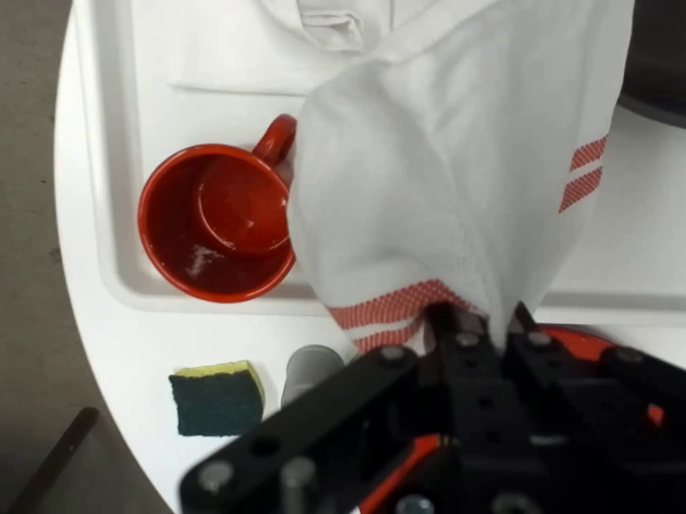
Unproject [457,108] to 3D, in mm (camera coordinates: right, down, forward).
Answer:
(31, -40, 138)

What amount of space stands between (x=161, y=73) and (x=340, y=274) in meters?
0.27

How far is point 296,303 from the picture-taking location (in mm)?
371

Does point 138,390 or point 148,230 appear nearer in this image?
point 148,230

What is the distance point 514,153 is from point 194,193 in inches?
10.76

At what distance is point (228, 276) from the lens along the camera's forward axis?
1.106 ft

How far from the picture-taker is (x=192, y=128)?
0.36 metres

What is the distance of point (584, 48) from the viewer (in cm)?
14.8

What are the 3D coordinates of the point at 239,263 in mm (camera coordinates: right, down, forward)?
(-70, 5, 363)

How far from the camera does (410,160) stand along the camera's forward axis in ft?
0.45

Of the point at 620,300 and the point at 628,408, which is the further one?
the point at 620,300

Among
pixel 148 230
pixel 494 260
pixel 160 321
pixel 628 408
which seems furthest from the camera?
pixel 160 321

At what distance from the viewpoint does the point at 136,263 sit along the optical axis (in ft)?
1.25

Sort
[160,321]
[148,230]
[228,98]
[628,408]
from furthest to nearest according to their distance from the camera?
[160,321] → [228,98] → [148,230] → [628,408]

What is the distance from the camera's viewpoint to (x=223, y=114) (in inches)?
14.13

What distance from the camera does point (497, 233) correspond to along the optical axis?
0.451ft

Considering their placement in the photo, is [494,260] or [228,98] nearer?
[494,260]

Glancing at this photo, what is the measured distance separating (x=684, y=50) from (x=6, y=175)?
1.24 meters

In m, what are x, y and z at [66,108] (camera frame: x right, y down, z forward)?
(-0.188, -0.102, 0.369)

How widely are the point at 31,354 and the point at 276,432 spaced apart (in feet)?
4.53

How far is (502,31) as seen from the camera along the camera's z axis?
142 mm

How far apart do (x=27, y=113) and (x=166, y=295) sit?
37.33 inches

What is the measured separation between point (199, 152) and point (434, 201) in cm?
18.6
